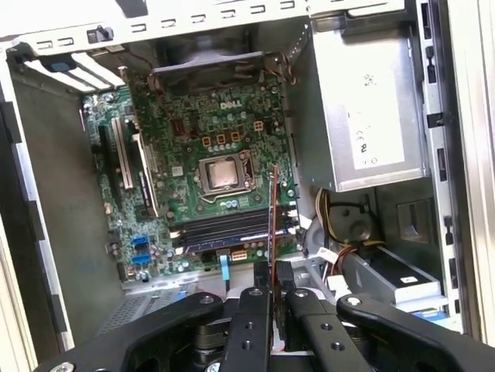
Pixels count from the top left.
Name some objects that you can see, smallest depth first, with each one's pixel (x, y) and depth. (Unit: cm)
black cooling fan: [194, 63]; 24.0 cm
green expansion card: [183, 180]; 39.1 cm

